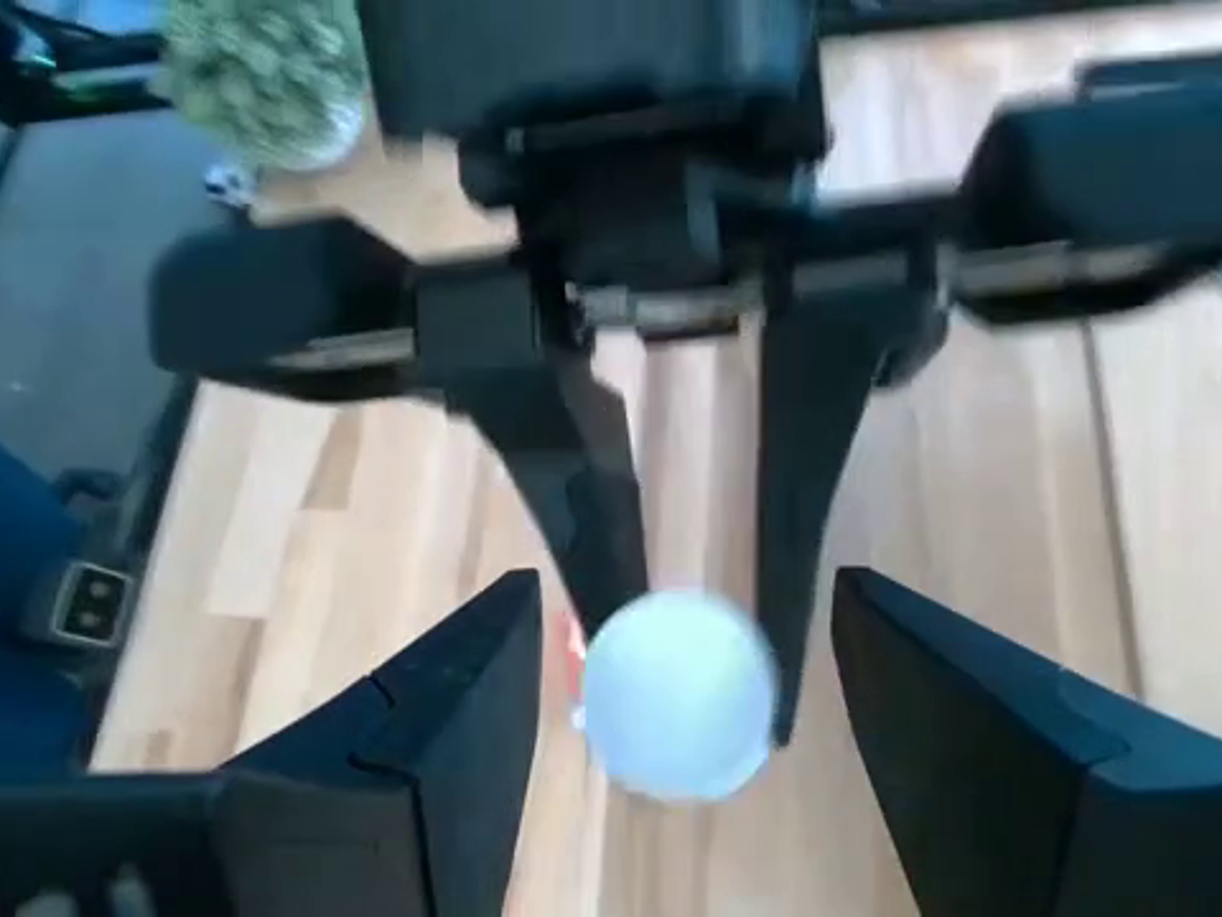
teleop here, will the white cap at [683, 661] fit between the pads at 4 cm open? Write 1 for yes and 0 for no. 1
